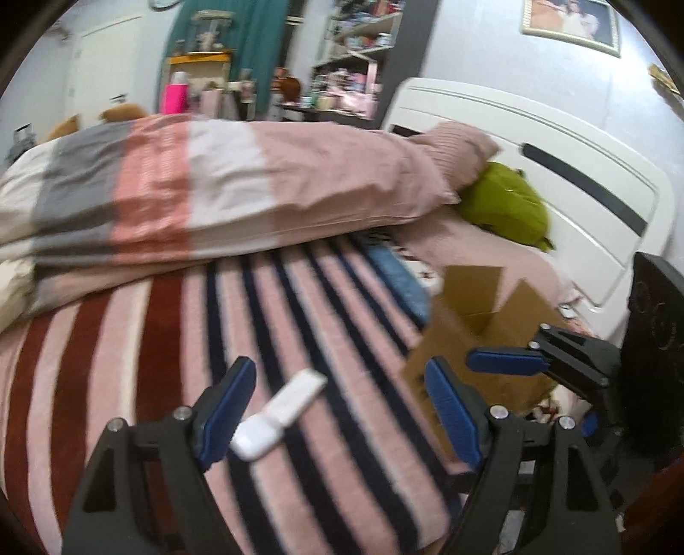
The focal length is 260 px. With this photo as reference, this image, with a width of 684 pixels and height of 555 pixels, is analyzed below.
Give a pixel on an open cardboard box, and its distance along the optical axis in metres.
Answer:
[483,325], 0.351 metres

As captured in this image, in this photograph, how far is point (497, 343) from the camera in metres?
0.337

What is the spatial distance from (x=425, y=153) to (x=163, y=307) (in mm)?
652

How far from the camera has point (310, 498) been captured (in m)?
0.204

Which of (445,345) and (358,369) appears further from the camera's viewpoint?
(358,369)

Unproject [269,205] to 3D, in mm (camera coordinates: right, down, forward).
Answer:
(-132, -153, 453)

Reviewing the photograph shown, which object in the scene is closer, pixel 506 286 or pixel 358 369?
pixel 358 369

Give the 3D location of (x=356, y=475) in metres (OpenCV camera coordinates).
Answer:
(0.017, 0.205, 0.234)

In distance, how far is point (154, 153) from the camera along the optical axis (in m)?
0.384

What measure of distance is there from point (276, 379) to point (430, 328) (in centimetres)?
20.0

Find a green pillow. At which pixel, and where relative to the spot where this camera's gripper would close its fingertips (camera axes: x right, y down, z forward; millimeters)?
(505, 205), offset (462, -269, 477)

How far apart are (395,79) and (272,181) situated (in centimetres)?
128.5

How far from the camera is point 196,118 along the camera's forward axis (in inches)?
18.55

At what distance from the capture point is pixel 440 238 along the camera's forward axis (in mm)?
610

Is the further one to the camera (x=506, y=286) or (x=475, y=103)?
(x=475, y=103)

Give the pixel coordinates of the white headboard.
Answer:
(577, 179)

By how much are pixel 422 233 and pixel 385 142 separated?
0.818 ft

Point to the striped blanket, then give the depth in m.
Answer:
[128,342], 0.281 m

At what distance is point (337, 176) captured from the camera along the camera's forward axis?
515mm

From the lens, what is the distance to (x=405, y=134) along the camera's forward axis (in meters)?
1.176

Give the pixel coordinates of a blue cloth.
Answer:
[398,278]

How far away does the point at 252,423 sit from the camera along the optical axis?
24.8 centimetres
